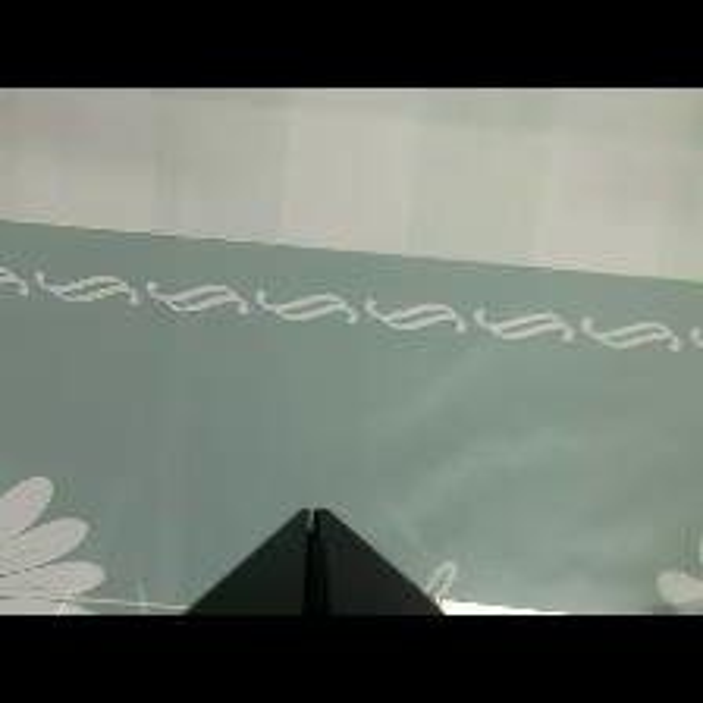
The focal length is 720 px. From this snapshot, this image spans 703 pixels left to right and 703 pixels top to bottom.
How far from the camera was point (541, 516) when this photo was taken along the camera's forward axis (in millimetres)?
269

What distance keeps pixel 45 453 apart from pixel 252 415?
0.077 m

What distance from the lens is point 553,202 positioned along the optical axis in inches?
9.09

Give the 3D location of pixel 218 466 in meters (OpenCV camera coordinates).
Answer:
(-0.032, 0.028, 0.263)

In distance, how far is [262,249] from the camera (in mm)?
237

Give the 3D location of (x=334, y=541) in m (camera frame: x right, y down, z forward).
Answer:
(0.007, 0.035, 0.168)

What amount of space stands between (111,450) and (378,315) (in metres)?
0.107

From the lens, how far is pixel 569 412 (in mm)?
255

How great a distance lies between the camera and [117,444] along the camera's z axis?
0.259 m

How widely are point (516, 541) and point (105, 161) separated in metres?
0.199

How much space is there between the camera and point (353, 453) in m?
0.260

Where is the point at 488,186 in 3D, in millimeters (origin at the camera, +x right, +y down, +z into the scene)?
(58, -65, 230)

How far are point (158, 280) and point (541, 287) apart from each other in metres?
0.128

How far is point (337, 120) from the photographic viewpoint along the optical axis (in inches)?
8.82

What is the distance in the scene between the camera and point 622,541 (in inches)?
10.75

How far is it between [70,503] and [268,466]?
7.5 centimetres

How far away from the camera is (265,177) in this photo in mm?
229

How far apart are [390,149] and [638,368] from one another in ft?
0.374
